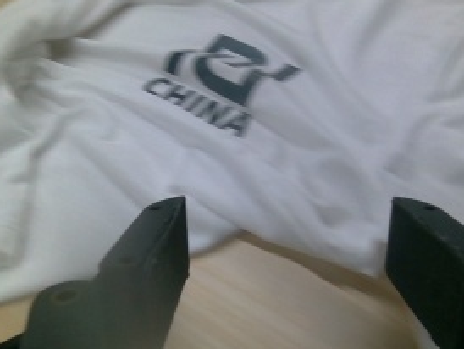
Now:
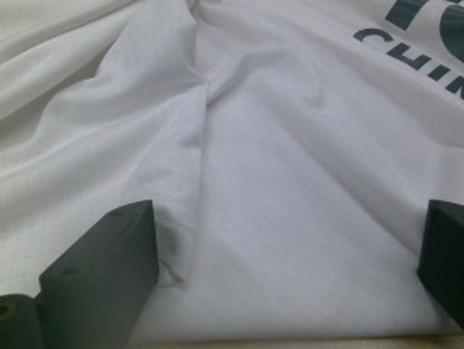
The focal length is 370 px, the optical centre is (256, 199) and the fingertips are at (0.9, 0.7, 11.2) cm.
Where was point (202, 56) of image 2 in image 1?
[33, 120]
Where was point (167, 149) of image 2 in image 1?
[1, 186]
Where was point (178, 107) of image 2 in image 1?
[12, 158]
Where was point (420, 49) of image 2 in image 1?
[190, 87]
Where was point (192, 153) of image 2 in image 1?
[20, 186]
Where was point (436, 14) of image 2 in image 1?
[189, 62]
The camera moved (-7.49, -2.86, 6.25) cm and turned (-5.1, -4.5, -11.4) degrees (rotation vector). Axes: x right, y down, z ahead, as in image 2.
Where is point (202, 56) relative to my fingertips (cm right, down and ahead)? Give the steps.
Match in image 1: (33, 120)
Lens distortion: small
Without the rotation = (33, 120) rotated by (5.1, 4.5, 11.4) degrees = (88, 49)
Disparity in x = 88 - 202 = -114 px
Pixels from centre = 88 - 256 = -168 px
Depth = (focal length * move right - pixels from centre * move ahead) / disparity = (370 * (-7.49) - (-168) * 6.25) / (-114) = (-2771.3 - (-1050)) / (-114) = -1721.3 / (-114) = 15.1 cm
Right of the camera = (x - centre x) * depth / focal length = (202 - 256) * 15.1 / 370 = -2.2 cm
Down from the camera = (y - centre y) * depth / focal length = (56 - 199) * 15.1 / 370 = -5.8 cm
From the fingertips = (right, down, depth) - fingertips = (-2.2, -5.8, 15.1) - (0.9, 0.7, 11.2) = (-3.1, -6.5, 3.9) cm
Is that point where the fingertips would close? no
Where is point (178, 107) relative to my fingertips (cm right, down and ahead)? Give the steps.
Match in image 1: (12, 158)
Lens distortion: small
Without the rotation = (12, 158) rotated by (5.1, 4.5, 11.4) degrees = (63, 83)
Disparity in x = 63 - 178 = -115 px
Pixels from centre = 63 - 256 = -193 px
Depth = (focal length * move right - pixels from centre * move ahead) / disparity = (370 * (-7.49) - (-193) * 6.25) / (-115) = (-2771.3 - (-1206.25)) / (-115) = -1565.05 / (-115) = 13.6 cm
Right of the camera = (x - centre x) * depth / focal length = (178 - 256) * 13.6 / 370 = -2.9 cm
Down from the camera = (y - centre y) * depth / focal length = (107 - 199) * 13.6 / 370 = -3.4 cm
From the fingertips = (right, down, depth) - fingertips = (-2.9, -3.4, 13.6) - (0.9, 0.7, 11.2) = (-3.8, -4.1, 2.4) cm
Is that point where the fingertips would close? no
